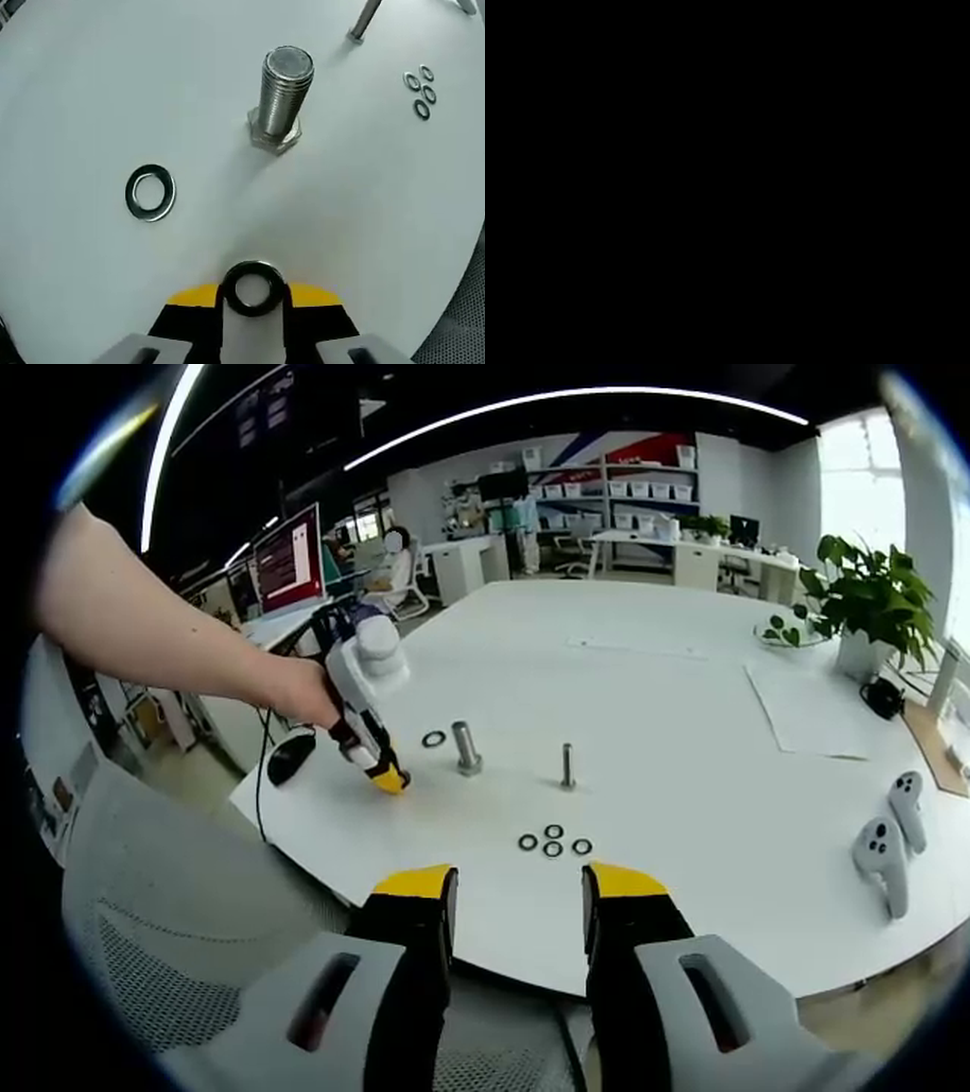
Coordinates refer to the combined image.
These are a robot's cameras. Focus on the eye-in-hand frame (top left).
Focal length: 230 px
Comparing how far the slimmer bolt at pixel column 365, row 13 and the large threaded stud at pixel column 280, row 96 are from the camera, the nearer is the large threaded stud.
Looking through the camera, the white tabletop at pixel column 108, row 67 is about 154 mm away.
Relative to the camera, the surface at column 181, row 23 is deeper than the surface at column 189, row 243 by 28 mm.
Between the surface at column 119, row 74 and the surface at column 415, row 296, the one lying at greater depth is the surface at column 119, row 74.
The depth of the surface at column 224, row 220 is 131 mm.
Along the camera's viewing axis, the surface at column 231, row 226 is 130 mm out.
